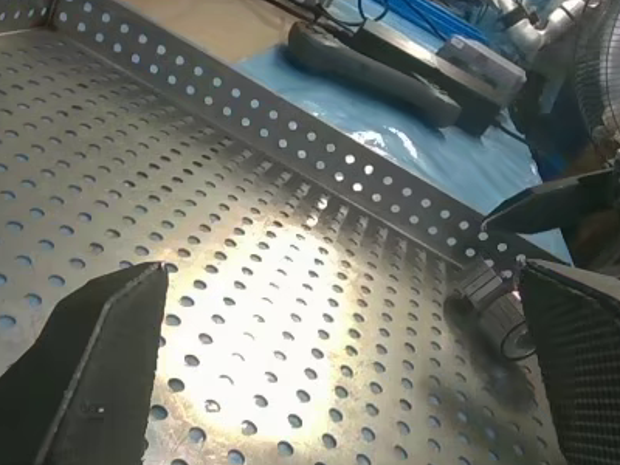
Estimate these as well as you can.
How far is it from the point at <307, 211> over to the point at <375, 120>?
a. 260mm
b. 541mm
a

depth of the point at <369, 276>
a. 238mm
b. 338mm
b

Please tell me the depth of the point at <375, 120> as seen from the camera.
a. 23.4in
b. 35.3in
a

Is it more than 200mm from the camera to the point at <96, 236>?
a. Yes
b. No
a

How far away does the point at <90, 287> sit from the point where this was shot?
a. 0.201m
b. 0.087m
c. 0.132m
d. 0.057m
b

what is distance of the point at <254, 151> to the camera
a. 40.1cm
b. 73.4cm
a

